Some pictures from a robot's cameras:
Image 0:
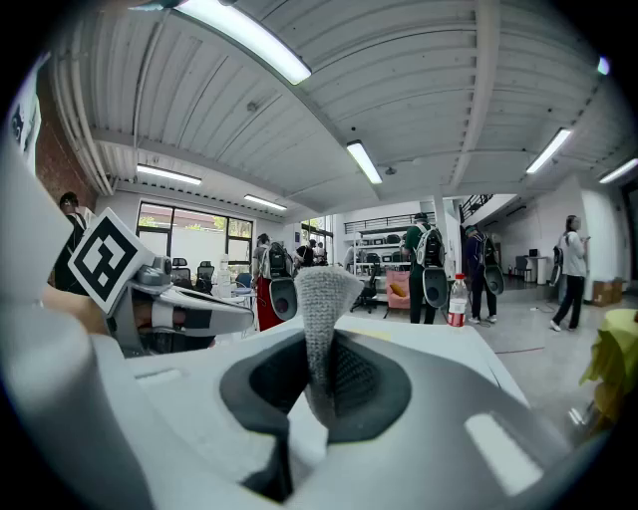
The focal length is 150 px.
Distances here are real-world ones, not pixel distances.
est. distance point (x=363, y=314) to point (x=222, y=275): 3.58 metres
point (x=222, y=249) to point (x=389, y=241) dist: 4.63 metres
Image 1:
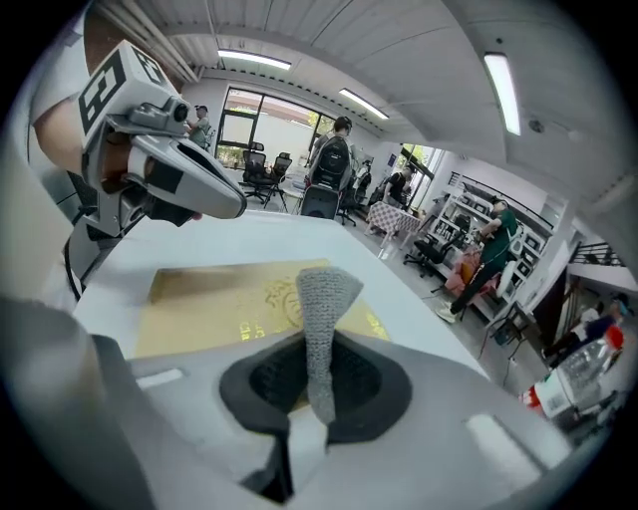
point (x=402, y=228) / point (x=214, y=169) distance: 3.01 metres
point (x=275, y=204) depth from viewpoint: 3.03 metres
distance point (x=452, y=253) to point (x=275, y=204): 3.67 metres
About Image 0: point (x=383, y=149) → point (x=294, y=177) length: 1.78 metres
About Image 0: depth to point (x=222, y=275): 3.53 metres
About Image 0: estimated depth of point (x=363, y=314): 2.88 metres
